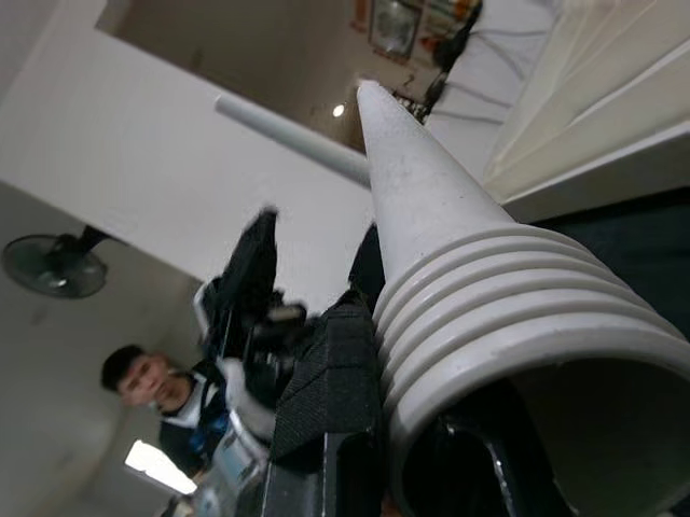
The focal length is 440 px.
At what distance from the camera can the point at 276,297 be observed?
0.252 metres

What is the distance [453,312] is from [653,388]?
3.6 cm

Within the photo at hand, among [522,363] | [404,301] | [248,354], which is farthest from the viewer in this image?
[248,354]

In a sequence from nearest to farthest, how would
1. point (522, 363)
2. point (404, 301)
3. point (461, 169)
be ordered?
1. point (522, 363)
2. point (404, 301)
3. point (461, 169)

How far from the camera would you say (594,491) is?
0.074 meters

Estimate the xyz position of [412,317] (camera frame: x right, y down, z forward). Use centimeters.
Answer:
(1.1, 1.0, 6.8)

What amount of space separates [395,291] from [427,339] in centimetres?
1.7

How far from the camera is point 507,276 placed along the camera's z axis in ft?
0.204

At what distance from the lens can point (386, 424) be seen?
62mm

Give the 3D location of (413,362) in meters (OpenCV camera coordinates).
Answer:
(0.011, 0.016, 0.062)

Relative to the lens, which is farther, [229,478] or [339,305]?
[229,478]

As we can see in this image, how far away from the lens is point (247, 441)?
0.245 meters

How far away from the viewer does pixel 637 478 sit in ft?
0.228

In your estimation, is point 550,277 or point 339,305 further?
point 339,305

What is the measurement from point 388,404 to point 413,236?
45 mm

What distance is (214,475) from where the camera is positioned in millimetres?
270

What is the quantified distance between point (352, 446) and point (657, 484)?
5.1cm

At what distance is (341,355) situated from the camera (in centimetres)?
6.6

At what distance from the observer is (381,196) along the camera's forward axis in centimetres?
13.2

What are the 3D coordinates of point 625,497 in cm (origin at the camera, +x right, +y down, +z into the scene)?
(4.7, 4.0, 7.0)

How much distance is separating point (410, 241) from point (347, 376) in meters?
0.043

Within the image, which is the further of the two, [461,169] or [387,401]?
[461,169]
